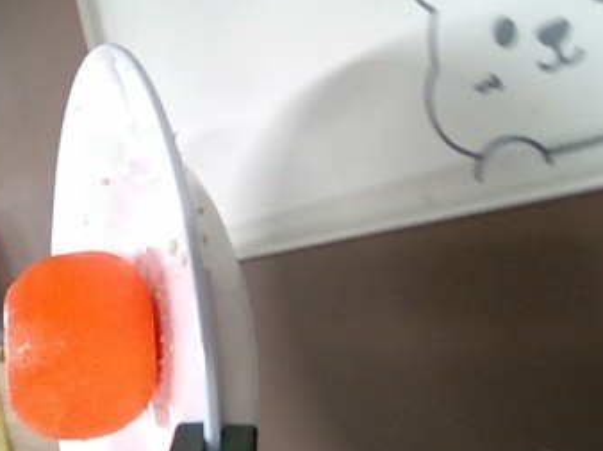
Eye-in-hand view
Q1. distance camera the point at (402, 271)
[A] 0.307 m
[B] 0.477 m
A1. [A]

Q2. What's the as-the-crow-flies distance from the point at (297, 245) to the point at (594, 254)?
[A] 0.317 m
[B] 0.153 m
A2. [B]

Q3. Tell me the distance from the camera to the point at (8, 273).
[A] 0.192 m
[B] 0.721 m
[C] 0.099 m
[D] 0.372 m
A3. [B]

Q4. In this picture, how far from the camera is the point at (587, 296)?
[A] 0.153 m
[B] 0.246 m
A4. [B]

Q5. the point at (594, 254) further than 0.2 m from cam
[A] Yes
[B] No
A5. [A]

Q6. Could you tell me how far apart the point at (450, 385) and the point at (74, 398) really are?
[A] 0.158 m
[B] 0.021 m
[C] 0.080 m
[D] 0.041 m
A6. [A]

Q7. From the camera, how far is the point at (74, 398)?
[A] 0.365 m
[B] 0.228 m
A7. [B]

